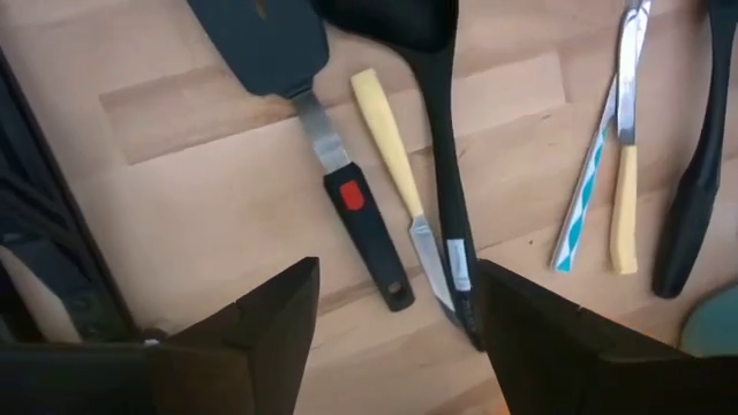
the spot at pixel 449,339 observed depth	0.311 m
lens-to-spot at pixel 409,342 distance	0.304 m
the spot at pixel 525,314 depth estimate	0.077 m
